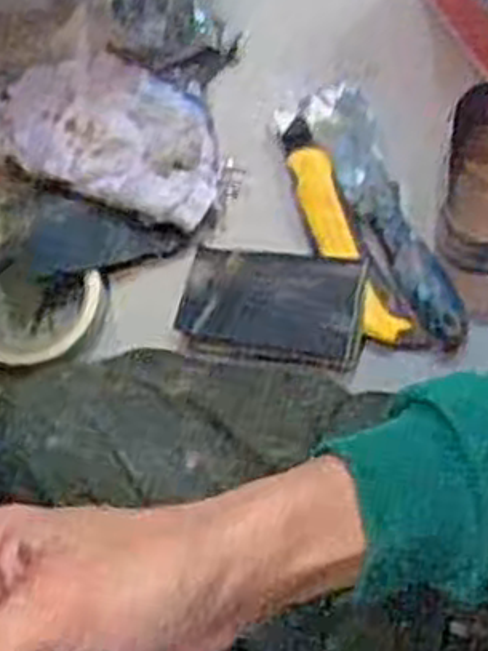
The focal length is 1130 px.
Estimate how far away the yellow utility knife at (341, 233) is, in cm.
76.4
